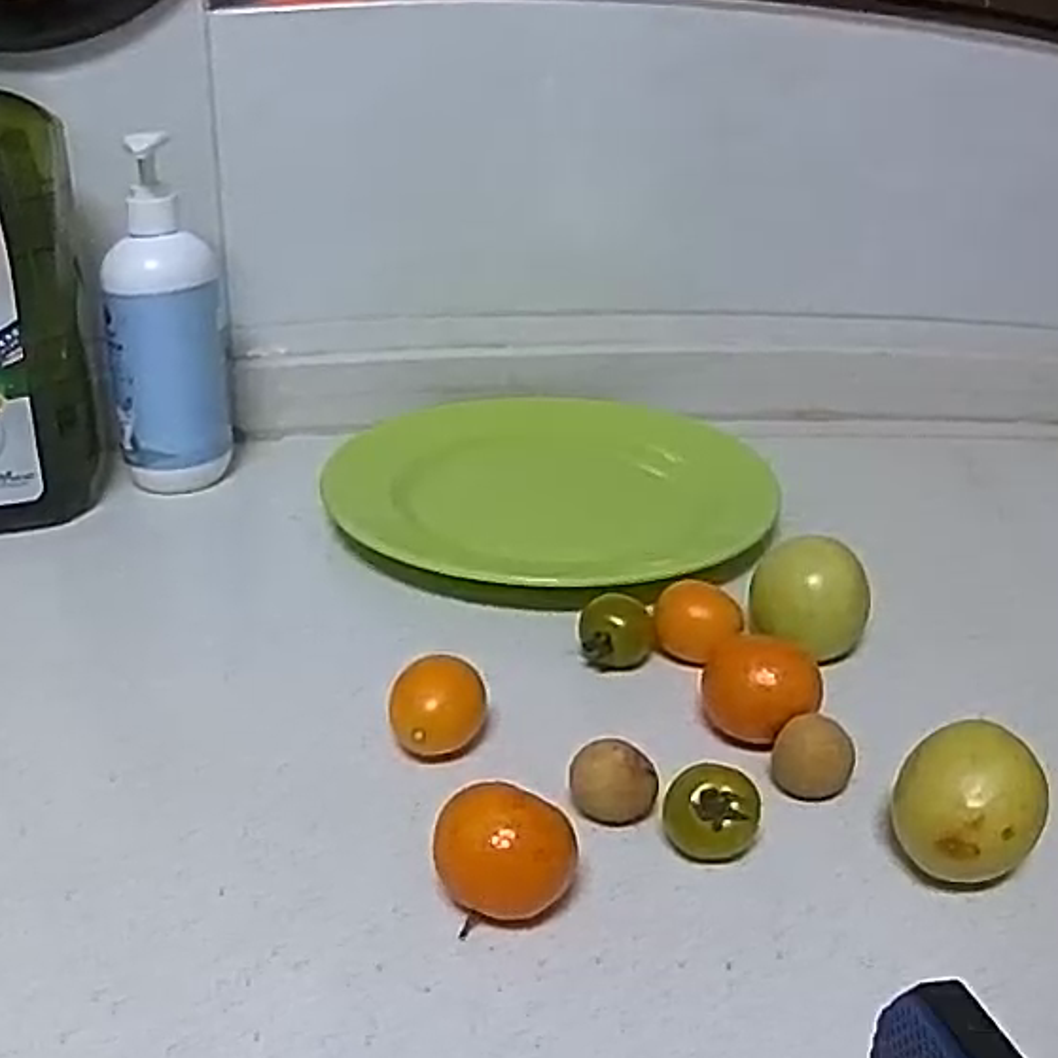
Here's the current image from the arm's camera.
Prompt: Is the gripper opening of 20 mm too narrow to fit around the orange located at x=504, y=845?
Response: yes

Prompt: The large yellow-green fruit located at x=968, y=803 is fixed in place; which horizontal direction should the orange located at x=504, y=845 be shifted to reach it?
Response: right

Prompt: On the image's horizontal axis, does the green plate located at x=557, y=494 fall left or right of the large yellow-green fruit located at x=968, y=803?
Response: left

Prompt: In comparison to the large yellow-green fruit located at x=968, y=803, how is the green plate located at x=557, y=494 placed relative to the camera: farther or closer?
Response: farther

